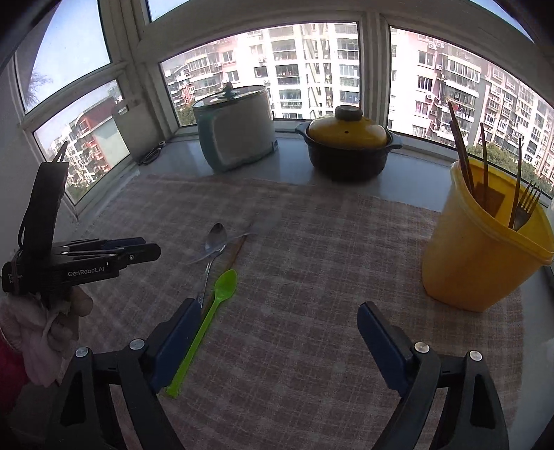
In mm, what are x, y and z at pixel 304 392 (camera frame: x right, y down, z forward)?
(27, 160, 162)

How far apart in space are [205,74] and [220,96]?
24.2 centimetres

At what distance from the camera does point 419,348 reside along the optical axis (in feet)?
0.200

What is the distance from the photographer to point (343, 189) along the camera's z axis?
0.358 m

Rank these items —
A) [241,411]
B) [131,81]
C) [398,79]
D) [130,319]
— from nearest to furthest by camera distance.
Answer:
[241,411] → [130,319] → [398,79] → [131,81]

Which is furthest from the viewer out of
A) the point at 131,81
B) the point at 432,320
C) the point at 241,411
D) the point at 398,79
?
the point at 131,81

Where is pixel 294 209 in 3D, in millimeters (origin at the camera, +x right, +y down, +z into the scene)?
(28, -24, 337)

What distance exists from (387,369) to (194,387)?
0.681 feet

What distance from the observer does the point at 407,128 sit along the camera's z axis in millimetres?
439

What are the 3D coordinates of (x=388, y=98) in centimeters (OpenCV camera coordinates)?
(26.3, -30.7, 40.6)

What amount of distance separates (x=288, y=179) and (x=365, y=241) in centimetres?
19.1

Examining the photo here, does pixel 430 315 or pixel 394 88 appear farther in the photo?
pixel 394 88

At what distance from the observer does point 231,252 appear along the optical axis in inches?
11.66

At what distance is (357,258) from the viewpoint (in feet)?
0.856

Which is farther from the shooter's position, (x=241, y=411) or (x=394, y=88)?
(x=394, y=88)

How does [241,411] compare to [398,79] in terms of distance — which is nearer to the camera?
[241,411]

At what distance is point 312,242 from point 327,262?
0.124 ft

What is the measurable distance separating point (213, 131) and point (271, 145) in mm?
147

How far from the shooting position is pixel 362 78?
379mm

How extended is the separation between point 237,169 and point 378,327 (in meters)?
0.426

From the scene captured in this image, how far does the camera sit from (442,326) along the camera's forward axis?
176 mm

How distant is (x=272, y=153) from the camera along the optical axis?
48.4cm

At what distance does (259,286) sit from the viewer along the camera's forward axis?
0.254m
